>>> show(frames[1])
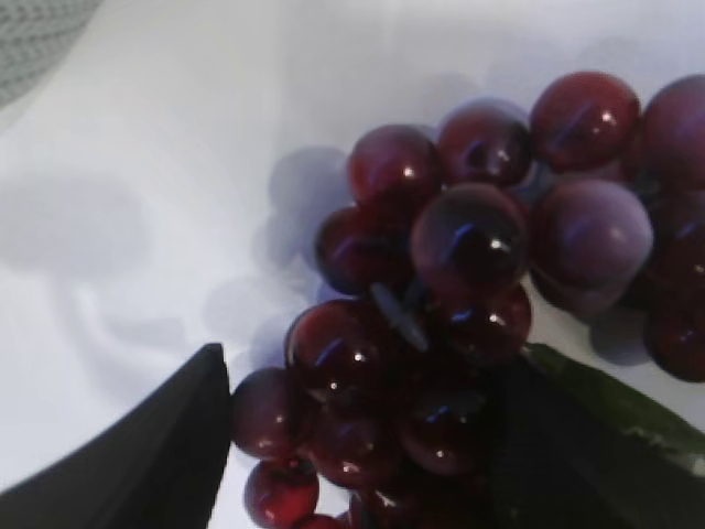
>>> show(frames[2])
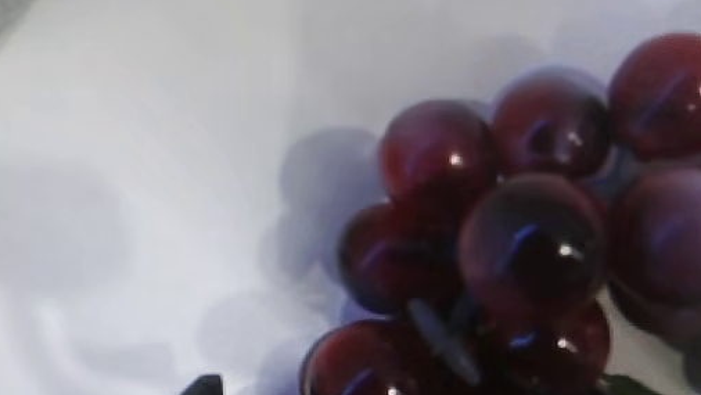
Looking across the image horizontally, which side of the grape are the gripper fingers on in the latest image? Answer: Left
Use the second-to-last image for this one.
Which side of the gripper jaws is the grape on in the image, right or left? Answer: Right
